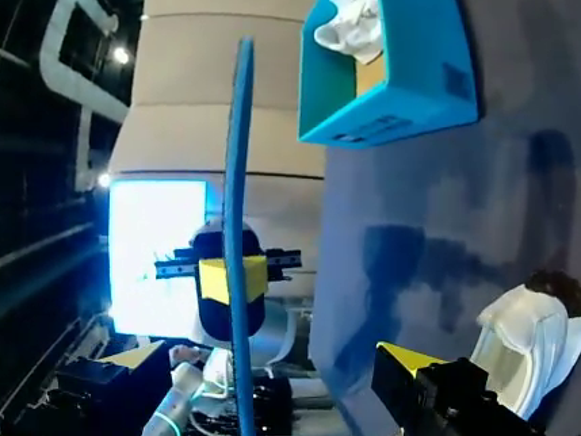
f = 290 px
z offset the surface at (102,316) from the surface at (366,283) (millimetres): 3891
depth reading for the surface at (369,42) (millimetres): 446
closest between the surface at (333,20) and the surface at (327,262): surface at (333,20)
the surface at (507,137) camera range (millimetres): 243
